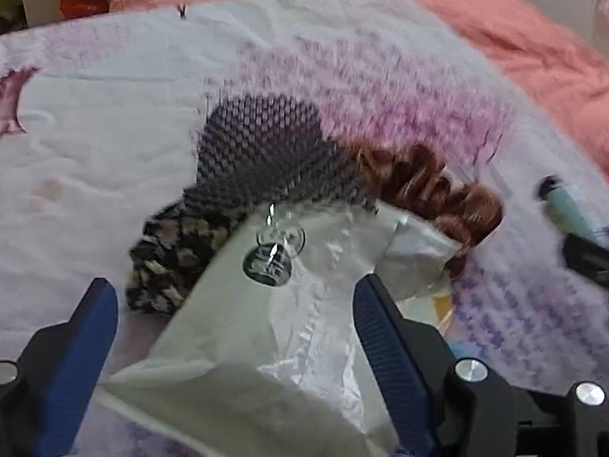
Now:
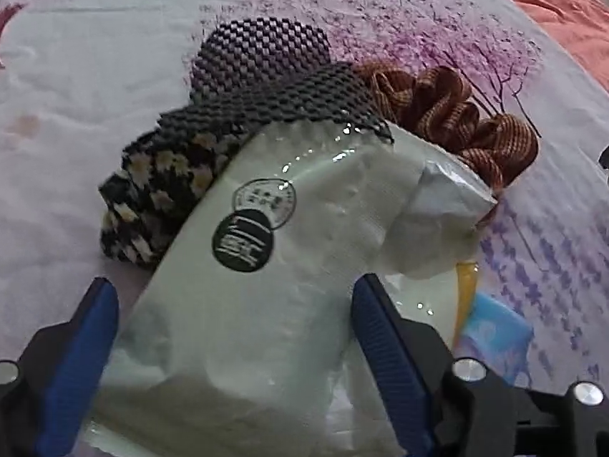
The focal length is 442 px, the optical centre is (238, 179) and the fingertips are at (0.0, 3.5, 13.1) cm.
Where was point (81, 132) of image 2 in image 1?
[100, 199]
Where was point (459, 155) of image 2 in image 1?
[432, 221]
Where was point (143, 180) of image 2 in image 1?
[170, 242]
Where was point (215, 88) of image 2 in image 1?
[219, 162]
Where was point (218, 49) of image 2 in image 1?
[222, 125]
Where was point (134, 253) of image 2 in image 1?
[165, 301]
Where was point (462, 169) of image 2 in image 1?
[431, 238]
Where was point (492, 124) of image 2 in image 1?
[462, 194]
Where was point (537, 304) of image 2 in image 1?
[501, 348]
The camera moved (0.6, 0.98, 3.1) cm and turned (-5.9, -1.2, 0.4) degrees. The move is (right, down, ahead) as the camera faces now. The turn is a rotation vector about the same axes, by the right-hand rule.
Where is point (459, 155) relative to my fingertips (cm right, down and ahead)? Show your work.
Match in image 1: (432, 221)
Lens distortion: too large to triangulate
Depth by eye ≈ 16.9 cm
Right of the camera ≈ 9.3 cm
Down from the camera ≈ -1.0 cm
From the fingertips = (right, down, depth) - fingertips = (9.3, -1.0, 16.9) - (0.0, 3.5, 13.1) = (9.3, -4.5, 3.8) cm
Between the fingers? no
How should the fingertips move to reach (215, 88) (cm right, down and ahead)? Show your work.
Match in image 1: (219, 162)
Lens distortion: small
Corrected for the turn = (219, 162) rotated by (5.9, 1.2, -0.4) degrees = (228, 116)
Disparity in y = 116 - 88 = 28 px
Pixels from centre = 116 - 179 = -63 px
Depth = (focal length × move down - pixels from centre × move ahead) / disparity = (442 × 0.98 - (-63) × 3.1) / 28 = (433.16 - (-195.3)) / 28 = 628.46 / 28 = 22.4 cm
Right of the camera = (x - centre x) × depth / focal length = (215 - 238) × 22.4 / 442 = -1.2 cm
Down from the camera = (y - centre y) × depth / focal length = (88 - 179) × 22.4 / 442 = -4.6 cm
From the fingertips = (right, down, depth) - fingertips = (-1.2, -4.6, 22.4) - (0.0, 3.5, 13.1) = (-1.2, -8.1, 9.3) cm
Between the fingers? no
